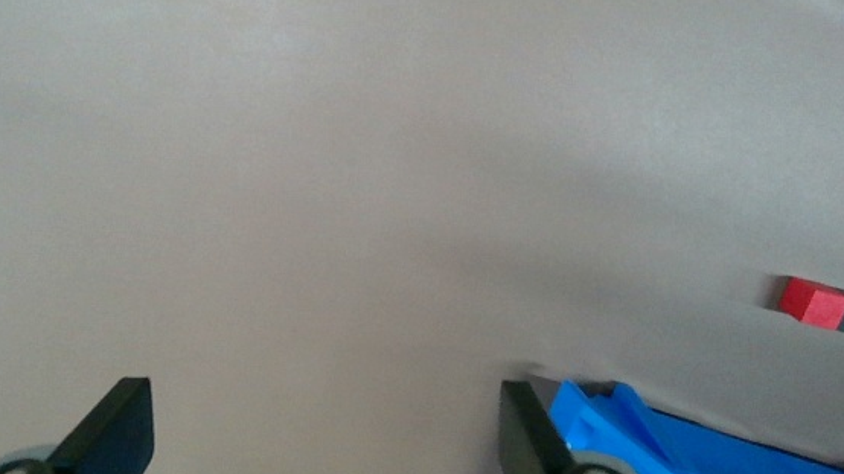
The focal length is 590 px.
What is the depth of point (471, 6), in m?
0.52
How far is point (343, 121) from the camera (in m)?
0.55
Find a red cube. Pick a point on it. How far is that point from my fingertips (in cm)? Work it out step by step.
Where the fingertips would meet: at (327, 418), depth ≈ 16.4 cm
Red cube: at (814, 304), depth ≈ 54.3 cm
Forward = object depth - fingertip depth = 54.3 - 16.4 = 37.9 cm
Right of the fingertips ≈ 42.8 cm
Down from the fingertips ≈ 3.9 cm
Straight-line distance = √(forward² + right² + down²) = √(37.9² + 42.8² + 3.9²) = 57.3 cm
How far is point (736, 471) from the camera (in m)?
0.51
